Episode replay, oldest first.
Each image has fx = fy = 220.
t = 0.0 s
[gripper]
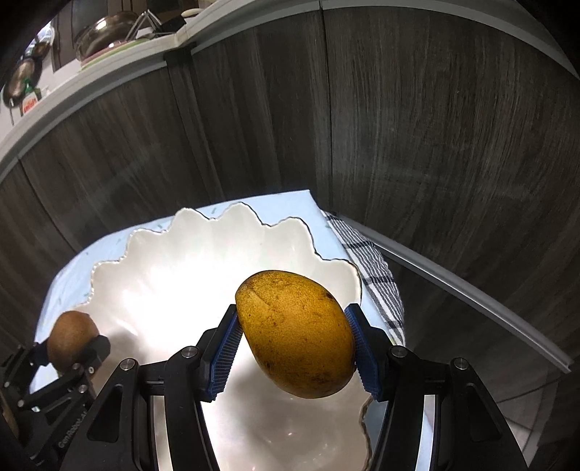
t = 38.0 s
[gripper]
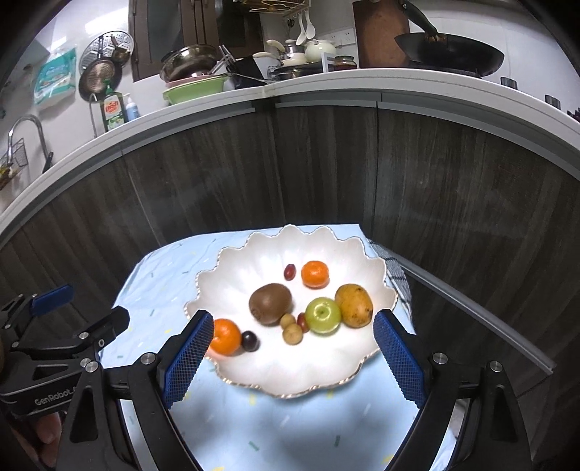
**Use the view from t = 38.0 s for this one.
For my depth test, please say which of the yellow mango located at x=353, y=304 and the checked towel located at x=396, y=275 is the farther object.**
checked towel

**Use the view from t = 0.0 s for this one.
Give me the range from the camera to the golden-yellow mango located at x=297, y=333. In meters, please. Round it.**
0.09

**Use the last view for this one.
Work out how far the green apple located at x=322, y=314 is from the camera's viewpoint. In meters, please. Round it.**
0.28

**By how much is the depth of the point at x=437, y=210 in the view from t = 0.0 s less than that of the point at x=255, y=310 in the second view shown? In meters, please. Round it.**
0.07

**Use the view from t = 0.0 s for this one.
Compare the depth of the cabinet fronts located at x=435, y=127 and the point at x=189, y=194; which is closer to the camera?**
cabinet fronts located at x=435, y=127

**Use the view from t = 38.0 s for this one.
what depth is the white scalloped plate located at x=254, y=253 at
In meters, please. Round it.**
0.39

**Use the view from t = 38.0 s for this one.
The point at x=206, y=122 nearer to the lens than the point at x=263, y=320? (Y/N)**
N.

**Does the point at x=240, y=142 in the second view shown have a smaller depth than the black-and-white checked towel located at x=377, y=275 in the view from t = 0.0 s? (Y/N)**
N.

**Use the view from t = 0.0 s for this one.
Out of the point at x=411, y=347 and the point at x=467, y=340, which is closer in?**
point at x=467, y=340

